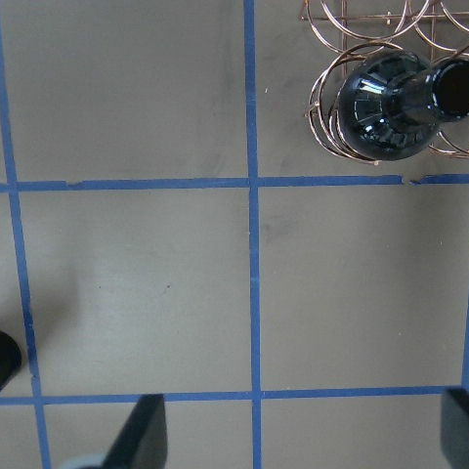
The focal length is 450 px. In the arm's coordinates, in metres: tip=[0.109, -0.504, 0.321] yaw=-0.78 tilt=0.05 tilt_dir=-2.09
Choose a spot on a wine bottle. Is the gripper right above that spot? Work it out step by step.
Wine bottle: at (396, 100)
Spot straight below the gripper: (275, 247)
Offset right in the picture: about 0.064 m
Offset up in the picture: about 0.120 m
Picture right, in the arm's axes = (cos(yaw), sin(yaw)) = (cos(-0.78), sin(-0.78)) = (0.711, -0.703)
Picture up, in the arm's axes = (-sin(yaw), cos(yaw)) = (0.703, 0.711)
Move = offset right * picture right + offset up * picture up = 0.064 * (0.711, -0.703) + 0.120 * (0.703, 0.711) = (0.130, 0.040) m
Goal = tip + move = (0.109, -0.504) + (0.130, 0.040) = (0.239, -0.464) m
Distance to move = sqrt(0.130^2 + 0.040^2) = 0.136 m
Lined up (within 0.02 m)? 0.136 >= 0.02, so no
